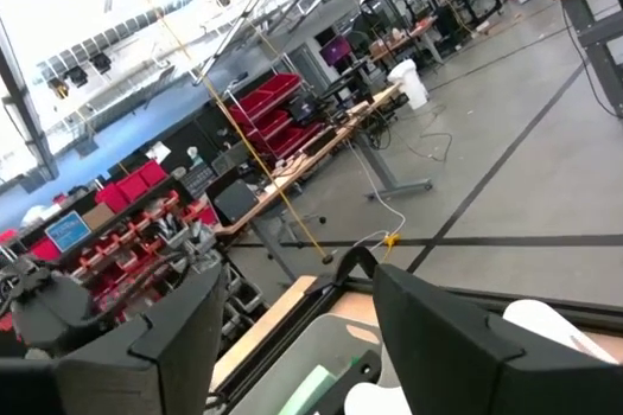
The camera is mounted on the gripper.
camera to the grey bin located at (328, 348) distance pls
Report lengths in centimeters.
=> 51.5 cm.
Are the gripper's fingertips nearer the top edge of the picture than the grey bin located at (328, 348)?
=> Yes.
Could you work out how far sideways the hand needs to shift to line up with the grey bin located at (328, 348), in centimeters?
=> Right: 7.9 cm.
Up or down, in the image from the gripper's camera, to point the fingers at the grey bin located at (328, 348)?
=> Down.
